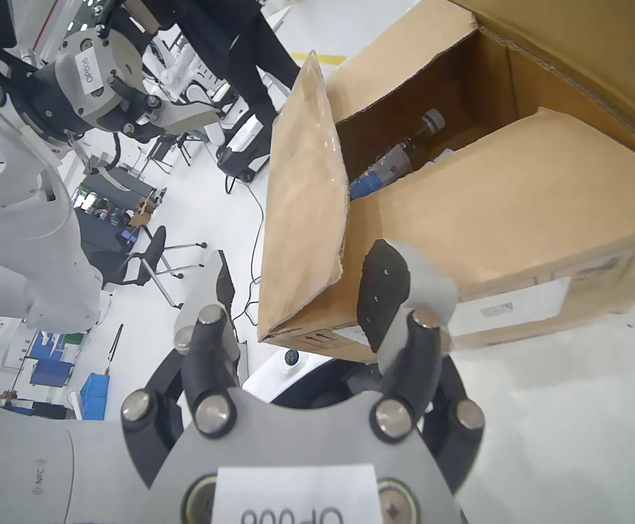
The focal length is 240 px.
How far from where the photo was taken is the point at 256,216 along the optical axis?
195.9 cm

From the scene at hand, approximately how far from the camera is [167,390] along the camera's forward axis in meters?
0.075

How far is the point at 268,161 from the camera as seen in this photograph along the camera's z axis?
7.248 ft

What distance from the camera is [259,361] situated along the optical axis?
4.157 feet

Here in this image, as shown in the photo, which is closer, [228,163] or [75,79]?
[75,79]

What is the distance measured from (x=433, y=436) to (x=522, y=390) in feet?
0.651

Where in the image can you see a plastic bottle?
(397, 158)

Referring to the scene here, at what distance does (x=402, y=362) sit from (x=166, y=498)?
6.4cm

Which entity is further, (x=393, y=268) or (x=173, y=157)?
(x=173, y=157)

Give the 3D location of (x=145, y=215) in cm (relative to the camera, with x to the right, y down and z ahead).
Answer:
(-314.8, -77.5, 461.0)

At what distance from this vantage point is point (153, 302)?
9.077 ft

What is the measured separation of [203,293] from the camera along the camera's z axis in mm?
95

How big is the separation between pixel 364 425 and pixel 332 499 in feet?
0.053

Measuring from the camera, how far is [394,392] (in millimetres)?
62

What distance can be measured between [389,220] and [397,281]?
0.075 m

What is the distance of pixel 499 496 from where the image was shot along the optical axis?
0.539ft

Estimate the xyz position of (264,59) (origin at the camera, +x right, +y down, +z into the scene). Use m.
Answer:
(-0.231, -1.093, 1.275)

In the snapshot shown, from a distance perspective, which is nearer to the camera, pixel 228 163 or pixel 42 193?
pixel 42 193
